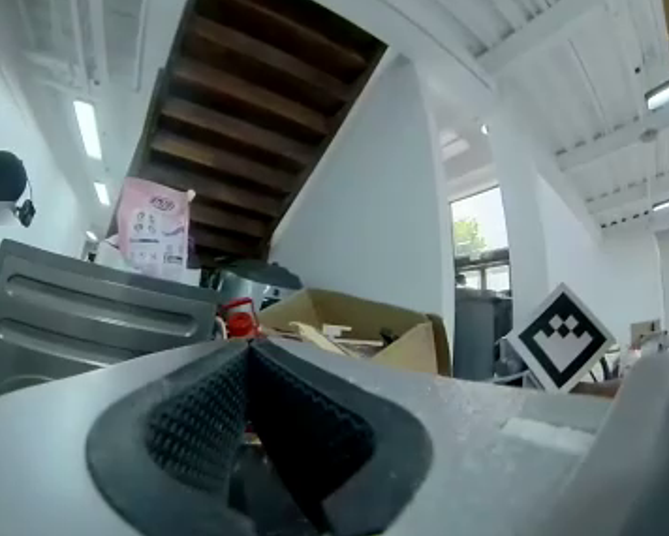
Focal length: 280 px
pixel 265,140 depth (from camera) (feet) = 6.2
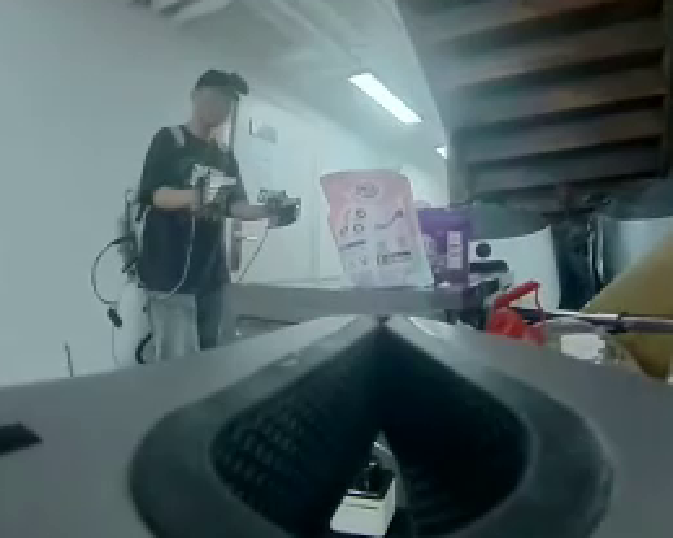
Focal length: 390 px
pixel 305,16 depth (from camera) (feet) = 6.8
